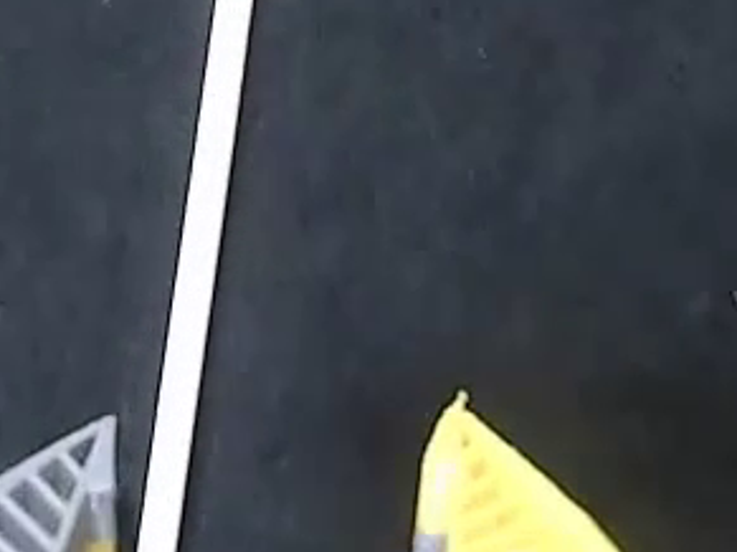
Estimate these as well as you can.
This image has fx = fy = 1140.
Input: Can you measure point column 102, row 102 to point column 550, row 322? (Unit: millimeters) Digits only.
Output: 77
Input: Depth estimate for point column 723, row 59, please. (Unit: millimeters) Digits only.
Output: 178
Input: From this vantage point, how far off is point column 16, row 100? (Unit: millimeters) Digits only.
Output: 177
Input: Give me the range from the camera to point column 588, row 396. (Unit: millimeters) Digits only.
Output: 174
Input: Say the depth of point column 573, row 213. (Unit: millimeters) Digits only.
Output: 176
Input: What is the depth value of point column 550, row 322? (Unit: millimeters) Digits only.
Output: 175
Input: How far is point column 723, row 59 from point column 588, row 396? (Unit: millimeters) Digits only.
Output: 53
